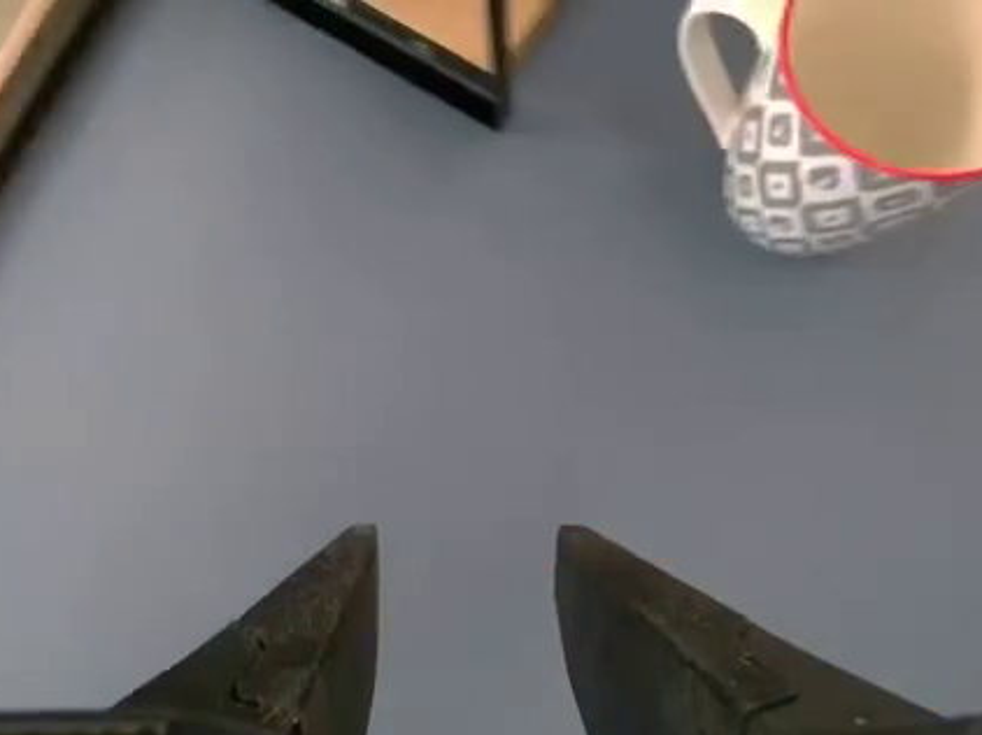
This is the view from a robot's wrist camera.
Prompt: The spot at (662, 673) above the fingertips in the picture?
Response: No.

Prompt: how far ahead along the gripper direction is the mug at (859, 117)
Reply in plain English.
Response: Counting only the direction the gripper points, the mug at (859, 117) is ahead of the jaw tips by 15.6cm.

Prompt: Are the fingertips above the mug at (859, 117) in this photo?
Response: No.

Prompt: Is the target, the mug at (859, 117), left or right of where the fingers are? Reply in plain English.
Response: Relative to the gripper, the mug at (859, 117) is on the right.

